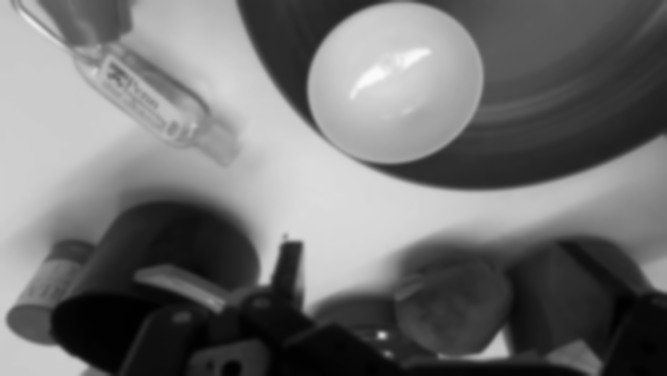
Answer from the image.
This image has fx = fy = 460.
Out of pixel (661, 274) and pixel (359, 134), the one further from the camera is pixel (661, 274).
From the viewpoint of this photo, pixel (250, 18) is 21.4 cm away.
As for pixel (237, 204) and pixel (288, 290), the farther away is pixel (237, 204).
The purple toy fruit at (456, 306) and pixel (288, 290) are 23.2 cm apart.
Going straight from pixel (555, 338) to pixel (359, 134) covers 19.6 cm.
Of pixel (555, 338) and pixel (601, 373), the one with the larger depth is pixel (555, 338).
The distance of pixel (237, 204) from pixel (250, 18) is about 14.7 cm.
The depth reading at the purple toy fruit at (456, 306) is 32.6 cm.
